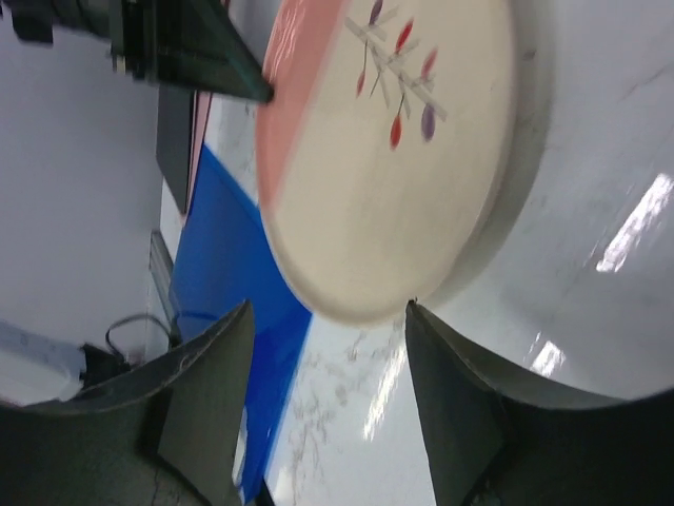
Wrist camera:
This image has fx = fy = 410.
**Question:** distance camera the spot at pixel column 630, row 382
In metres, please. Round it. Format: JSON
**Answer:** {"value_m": 0.12}

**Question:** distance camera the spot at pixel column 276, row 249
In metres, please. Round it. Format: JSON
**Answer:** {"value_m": 0.29}

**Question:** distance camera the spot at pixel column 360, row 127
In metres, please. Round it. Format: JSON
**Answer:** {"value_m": 0.21}

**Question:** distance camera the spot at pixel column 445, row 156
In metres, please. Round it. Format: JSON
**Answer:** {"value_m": 0.17}

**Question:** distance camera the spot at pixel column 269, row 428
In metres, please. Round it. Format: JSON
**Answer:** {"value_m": 0.34}

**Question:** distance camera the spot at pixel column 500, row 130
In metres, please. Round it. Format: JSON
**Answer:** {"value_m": 0.15}

